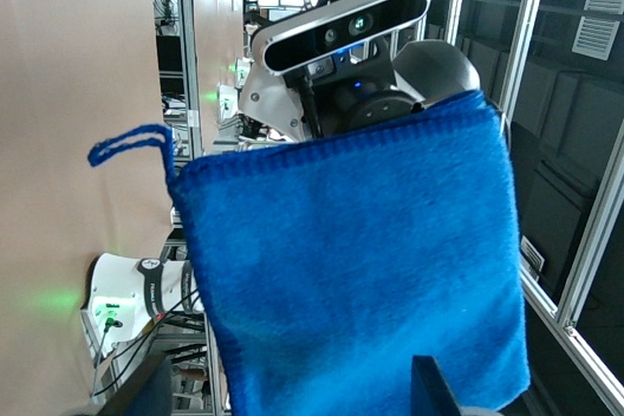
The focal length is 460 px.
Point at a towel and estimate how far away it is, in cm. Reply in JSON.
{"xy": [351, 304], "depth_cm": 14.7}
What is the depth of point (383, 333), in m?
0.151
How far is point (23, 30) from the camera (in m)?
0.699
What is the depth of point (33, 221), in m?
0.737
